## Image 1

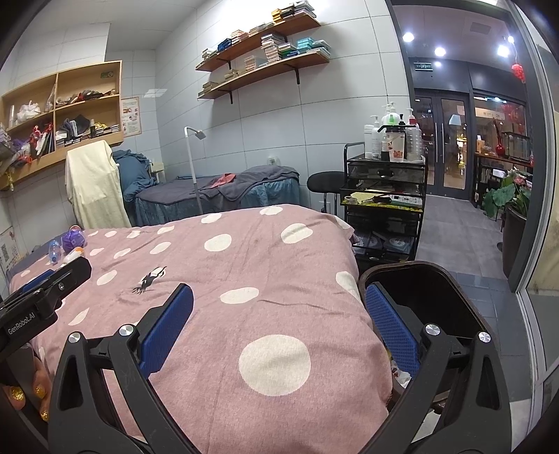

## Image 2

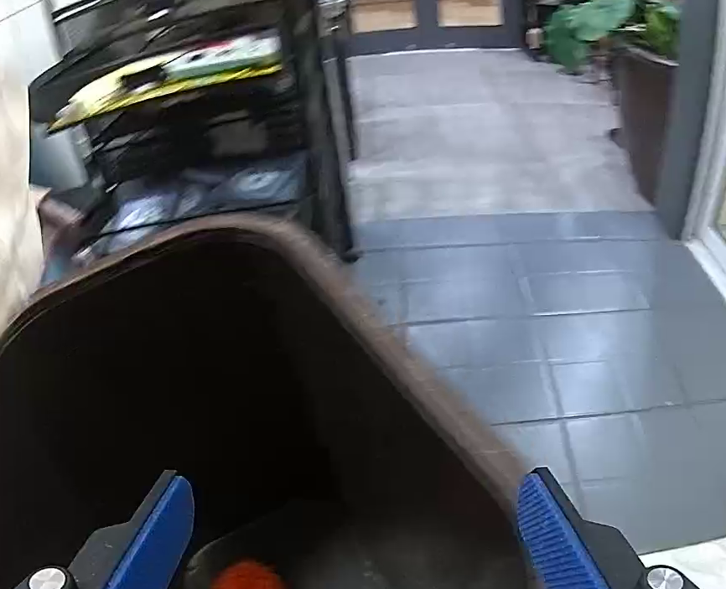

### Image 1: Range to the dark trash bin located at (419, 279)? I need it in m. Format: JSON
{"answer_m": 0.39}

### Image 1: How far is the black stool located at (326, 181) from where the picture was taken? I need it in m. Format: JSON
{"answer_m": 1.23}

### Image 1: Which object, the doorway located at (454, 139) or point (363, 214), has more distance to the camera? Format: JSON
{"answer": "doorway located at (454, 139)"}

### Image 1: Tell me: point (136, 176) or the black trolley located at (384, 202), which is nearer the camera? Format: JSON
{"answer": "black trolley located at (384, 202)"}

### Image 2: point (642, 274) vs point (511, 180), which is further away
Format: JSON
{"answer": "point (511, 180)"}

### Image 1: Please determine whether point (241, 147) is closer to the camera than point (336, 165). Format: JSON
{"answer": false}

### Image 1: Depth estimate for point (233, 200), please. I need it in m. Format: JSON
{"answer_m": 1.04}

